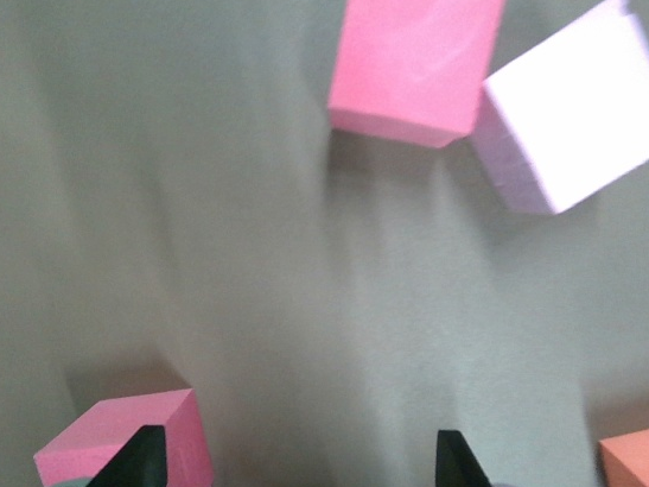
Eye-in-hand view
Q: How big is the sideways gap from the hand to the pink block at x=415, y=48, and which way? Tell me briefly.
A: Around 1.7 in right.
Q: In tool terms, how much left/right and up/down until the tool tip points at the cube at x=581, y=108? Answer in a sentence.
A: The move is 4.3 in right and 5.0 in up.
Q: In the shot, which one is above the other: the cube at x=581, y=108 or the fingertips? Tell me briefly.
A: In the shot, the cube at x=581, y=108 is above the fingertips.
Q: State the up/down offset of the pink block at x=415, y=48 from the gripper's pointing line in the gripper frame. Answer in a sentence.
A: Jog 5.9 in up.
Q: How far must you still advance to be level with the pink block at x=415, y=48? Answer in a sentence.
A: The pink block at x=415, y=48 is 1.1 in ahead.
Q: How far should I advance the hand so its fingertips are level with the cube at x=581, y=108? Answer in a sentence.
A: It's 1.1 in.
